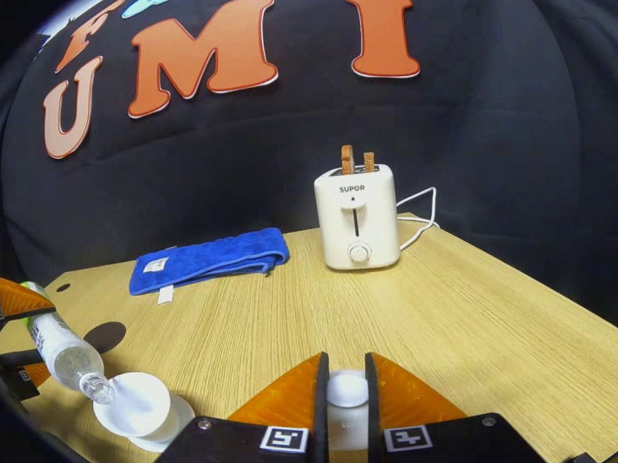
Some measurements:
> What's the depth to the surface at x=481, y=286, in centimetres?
That's 30.4 cm.
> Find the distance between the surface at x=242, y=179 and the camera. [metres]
I'd say 0.604 m.
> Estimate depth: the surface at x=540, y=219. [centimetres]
51.4 cm from the camera.
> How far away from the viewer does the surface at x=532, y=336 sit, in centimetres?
Around 18.5 cm.
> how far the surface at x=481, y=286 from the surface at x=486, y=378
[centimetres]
approx 17.7 cm
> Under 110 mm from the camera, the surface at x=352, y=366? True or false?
false
